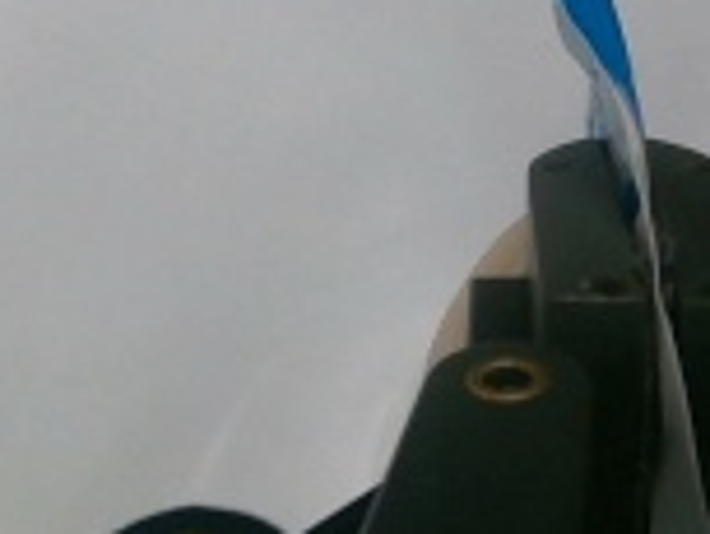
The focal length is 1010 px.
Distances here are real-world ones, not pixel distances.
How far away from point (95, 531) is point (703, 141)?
0.610ft

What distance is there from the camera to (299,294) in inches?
9.90

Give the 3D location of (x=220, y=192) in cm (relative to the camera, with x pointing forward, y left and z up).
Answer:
(25.9, 3.1, 1.8)

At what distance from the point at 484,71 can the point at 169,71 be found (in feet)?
0.272

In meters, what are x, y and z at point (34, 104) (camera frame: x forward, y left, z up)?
(0.264, 0.076, 0.040)

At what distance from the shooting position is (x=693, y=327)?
8.4 centimetres

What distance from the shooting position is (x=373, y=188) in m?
0.263

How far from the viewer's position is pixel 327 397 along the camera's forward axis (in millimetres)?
243

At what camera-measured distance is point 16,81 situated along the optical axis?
266 millimetres

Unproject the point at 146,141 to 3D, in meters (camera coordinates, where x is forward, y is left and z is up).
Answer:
(0.263, 0.050, 0.031)

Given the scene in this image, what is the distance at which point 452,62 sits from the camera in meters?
0.279

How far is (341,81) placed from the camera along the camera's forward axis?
274mm

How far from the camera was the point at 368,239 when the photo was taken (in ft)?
0.847

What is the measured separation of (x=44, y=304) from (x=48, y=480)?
40mm

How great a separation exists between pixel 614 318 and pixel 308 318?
0.167 metres

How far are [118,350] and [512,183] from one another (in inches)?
4.18

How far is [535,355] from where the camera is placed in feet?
0.267
